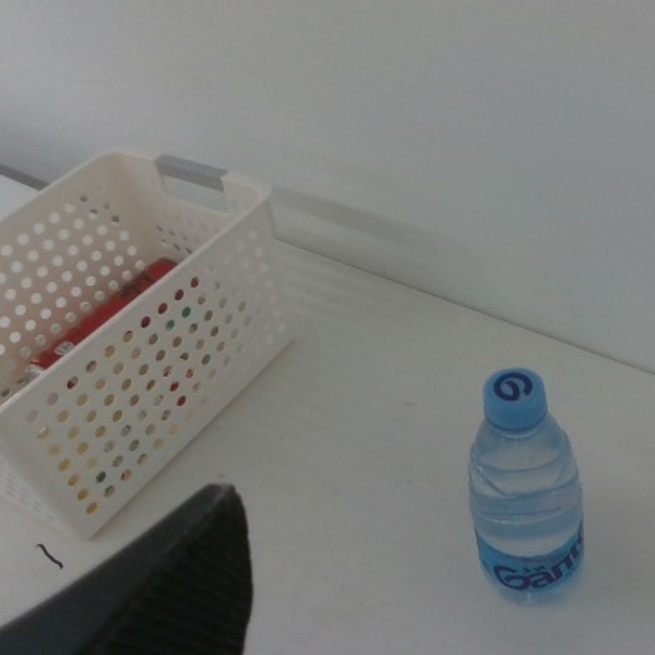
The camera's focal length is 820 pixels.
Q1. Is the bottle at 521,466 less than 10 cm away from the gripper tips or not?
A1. nope

